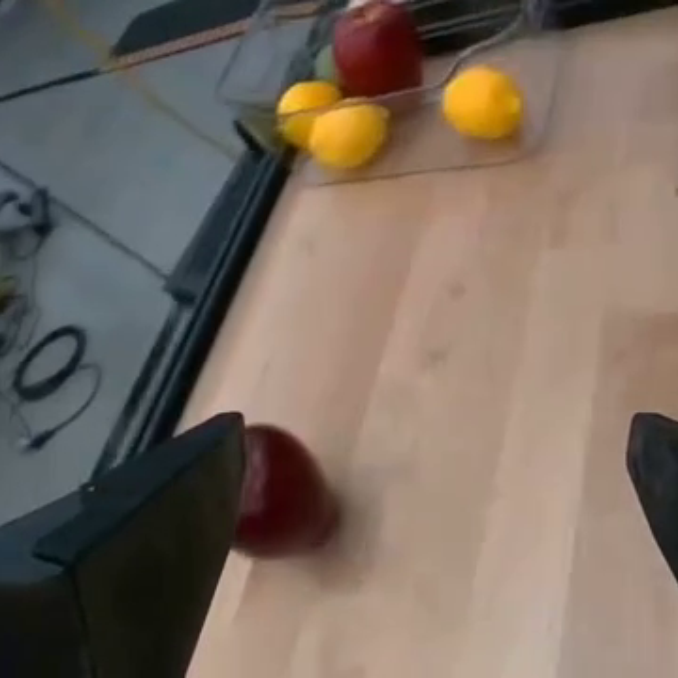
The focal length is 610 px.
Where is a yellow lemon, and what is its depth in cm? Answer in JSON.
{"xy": [311, 95], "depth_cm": 51.3}
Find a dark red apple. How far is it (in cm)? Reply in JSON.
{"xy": [377, 46], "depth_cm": 48.0}
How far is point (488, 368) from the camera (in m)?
0.378
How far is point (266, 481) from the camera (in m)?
0.313
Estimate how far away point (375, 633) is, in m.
0.324
